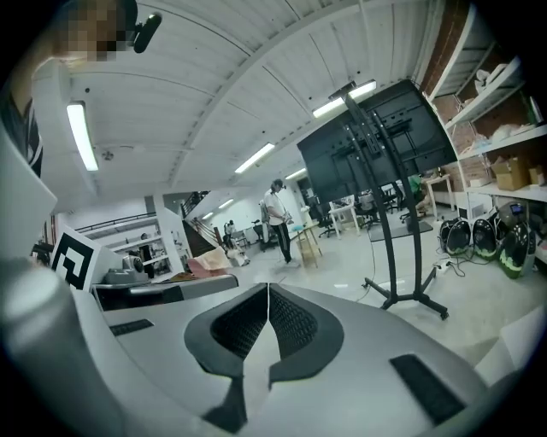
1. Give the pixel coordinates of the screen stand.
[385, 197]
